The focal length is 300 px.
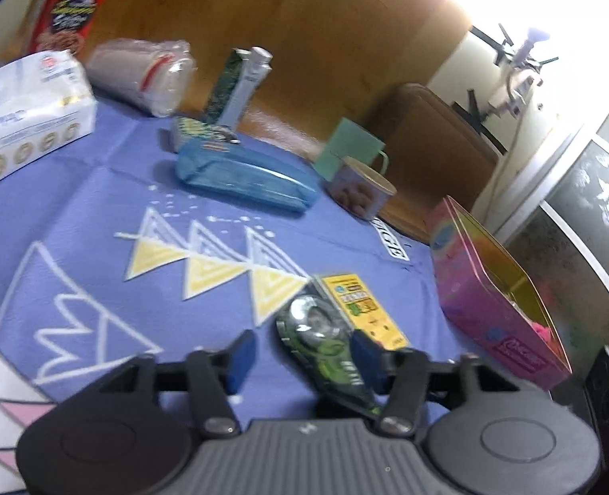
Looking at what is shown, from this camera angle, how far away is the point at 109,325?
11.8cm

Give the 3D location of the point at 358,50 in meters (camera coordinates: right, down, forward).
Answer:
(0.086, -0.323, 0.402)

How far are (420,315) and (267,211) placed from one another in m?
0.180

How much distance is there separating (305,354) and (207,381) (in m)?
0.087

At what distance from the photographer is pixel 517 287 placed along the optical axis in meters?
0.539

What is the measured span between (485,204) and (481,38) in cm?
44.2

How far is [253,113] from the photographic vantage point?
17.48 inches

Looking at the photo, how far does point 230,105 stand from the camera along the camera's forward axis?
0.346 metres

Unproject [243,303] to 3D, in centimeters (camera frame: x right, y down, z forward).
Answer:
(-3.8, 3.4, 17.7)

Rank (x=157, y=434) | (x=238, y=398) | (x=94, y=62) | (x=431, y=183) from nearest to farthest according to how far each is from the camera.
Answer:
(x=157, y=434), (x=238, y=398), (x=94, y=62), (x=431, y=183)

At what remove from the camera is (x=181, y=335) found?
139mm

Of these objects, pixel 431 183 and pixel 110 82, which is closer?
pixel 110 82

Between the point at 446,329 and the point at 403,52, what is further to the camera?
the point at 403,52

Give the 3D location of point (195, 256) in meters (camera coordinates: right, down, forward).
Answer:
(-0.071, 0.005, 0.184)

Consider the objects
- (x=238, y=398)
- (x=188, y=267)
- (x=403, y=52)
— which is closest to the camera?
(x=238, y=398)

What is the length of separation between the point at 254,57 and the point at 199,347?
1.096 ft

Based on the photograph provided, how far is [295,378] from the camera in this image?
153mm

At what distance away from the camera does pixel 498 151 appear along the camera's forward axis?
0.571 metres

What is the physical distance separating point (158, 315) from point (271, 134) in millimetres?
382

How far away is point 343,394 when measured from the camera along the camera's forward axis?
0.458ft

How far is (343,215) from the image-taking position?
352mm

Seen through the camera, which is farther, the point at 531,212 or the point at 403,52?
the point at 531,212

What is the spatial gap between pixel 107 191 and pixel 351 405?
0.686ft
